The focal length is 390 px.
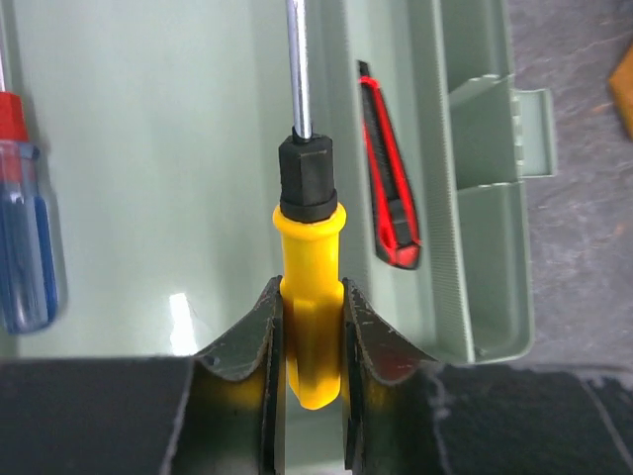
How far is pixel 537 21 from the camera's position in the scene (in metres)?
0.514

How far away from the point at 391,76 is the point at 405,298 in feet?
0.559

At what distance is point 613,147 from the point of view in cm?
53.7

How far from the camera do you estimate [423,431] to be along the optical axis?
0.103 ft

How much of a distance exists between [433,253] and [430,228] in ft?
0.064

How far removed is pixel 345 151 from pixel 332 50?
0.071 metres

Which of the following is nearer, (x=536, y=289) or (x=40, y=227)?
(x=40, y=227)

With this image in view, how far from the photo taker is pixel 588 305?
20.35 inches

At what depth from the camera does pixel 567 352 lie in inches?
19.90

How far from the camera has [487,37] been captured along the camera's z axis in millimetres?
379

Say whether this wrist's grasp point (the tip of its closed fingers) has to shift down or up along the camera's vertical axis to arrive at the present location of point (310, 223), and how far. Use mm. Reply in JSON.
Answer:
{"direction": "up", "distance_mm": 23}

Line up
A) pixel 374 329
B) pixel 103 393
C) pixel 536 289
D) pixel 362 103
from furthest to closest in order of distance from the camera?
pixel 536 289 → pixel 362 103 → pixel 374 329 → pixel 103 393

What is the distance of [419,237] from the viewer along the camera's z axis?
0.289m

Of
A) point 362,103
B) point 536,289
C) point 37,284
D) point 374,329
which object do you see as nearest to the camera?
point 374,329

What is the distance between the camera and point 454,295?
276mm

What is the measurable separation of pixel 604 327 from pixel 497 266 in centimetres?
26.1

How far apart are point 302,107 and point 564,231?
53.5cm

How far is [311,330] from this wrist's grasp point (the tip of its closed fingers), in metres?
0.054

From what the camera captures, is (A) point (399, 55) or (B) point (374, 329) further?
(A) point (399, 55)

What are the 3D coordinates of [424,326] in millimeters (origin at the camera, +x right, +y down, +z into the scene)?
(79, 68, 300)

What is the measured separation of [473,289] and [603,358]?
0.258 meters

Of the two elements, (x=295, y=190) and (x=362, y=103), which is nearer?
(x=295, y=190)

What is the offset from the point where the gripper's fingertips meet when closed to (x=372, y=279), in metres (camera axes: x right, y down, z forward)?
(0.038, 0.010, 0.133)

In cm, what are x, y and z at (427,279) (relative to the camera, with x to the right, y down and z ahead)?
(8.1, 3.1, 29.7)

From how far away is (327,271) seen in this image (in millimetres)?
104

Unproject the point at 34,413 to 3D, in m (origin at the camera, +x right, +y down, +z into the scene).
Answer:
(-0.024, 0.014, 0.031)

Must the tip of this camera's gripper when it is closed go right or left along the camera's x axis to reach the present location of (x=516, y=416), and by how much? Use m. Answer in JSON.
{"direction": "right", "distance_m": 0.018}
